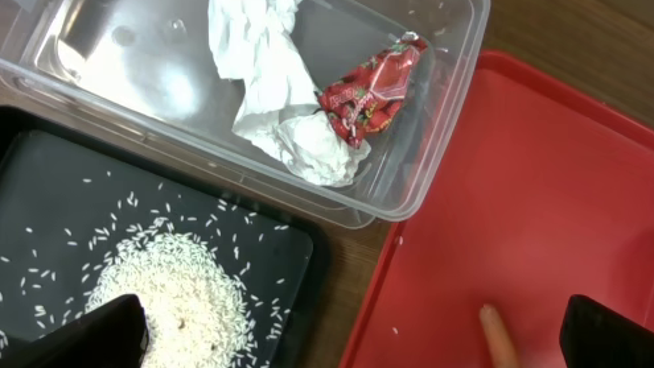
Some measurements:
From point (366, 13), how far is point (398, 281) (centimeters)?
24.1cm
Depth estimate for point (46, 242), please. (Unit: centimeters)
33.9cm
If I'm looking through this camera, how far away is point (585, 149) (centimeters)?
41.1cm
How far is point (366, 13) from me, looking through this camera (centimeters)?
37.9cm
